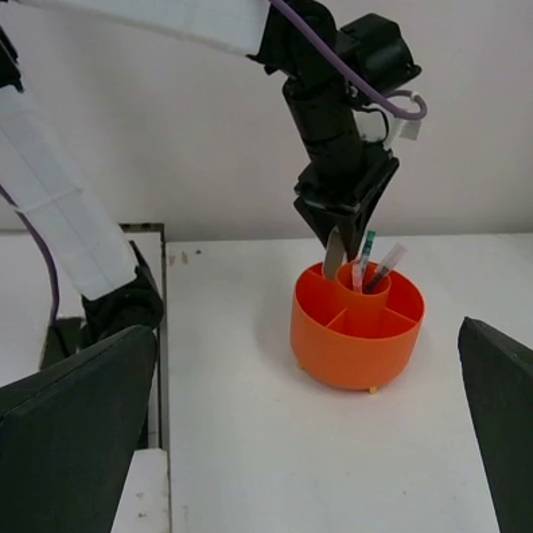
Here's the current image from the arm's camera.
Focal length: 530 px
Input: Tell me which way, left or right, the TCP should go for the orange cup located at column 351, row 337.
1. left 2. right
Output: 2. right
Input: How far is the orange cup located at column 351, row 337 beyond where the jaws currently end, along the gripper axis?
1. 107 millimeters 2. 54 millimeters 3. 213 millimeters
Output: 3. 213 millimeters
